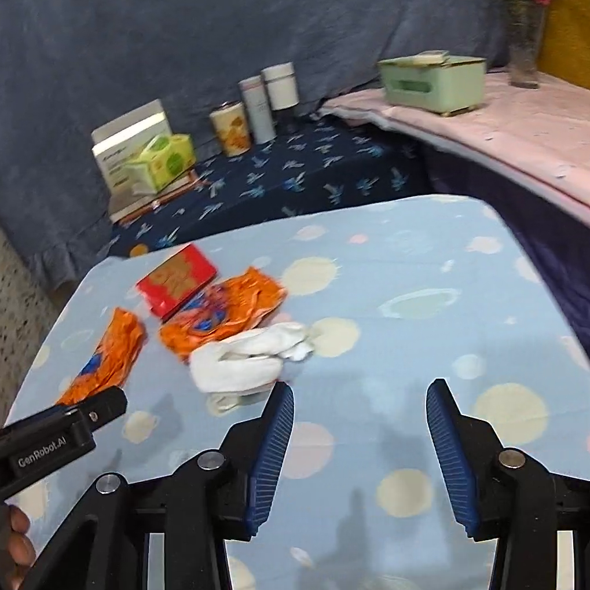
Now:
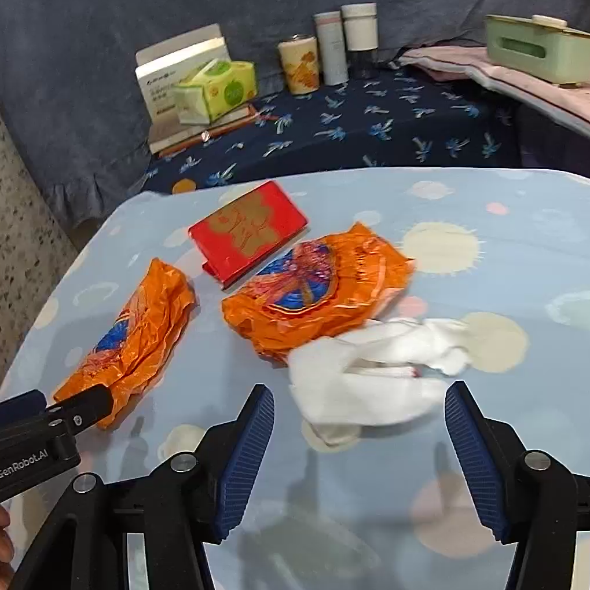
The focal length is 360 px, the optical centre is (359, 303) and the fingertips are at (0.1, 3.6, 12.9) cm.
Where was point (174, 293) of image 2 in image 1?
[130, 328]
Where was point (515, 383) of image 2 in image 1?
[347, 362]
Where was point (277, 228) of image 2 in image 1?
[195, 278]
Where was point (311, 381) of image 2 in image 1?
[201, 368]
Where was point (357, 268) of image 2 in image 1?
[239, 298]
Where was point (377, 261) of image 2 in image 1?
[252, 292]
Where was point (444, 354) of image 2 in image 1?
[293, 347]
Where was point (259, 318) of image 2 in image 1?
[182, 338]
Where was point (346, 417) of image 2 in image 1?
[220, 387]
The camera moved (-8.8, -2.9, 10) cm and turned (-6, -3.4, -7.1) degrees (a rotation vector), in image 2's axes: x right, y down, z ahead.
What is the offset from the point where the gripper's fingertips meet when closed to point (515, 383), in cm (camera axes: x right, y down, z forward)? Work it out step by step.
In image 1: (347, 362)
Lens distortion: too large to triangulate
Depth ≈ 19.0 cm
Right of the camera ≈ 8.9 cm
Down from the camera ≈ 4.6 cm
Offset = (right, down, depth) - fingertips = (8.9, 4.6, 19.0) - (0.1, 3.6, 12.9) = (8.8, 1.0, 6.1) cm
Would the fingertips close on that exact spot? no
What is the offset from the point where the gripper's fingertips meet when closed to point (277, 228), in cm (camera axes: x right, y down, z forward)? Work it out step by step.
In image 1: (195, 278)
Lens distortion: too large to triangulate
Depth ≈ 27.7 cm
Right of the camera ≈ -6.6 cm
Down from the camera ≈ -6.0 cm
Offset = (right, down, depth) - fingertips = (-6.6, -6.0, 27.7) - (0.1, 3.6, 12.9) = (-6.7, -9.6, 14.8) cm
Would the fingertips close on that exact spot? no
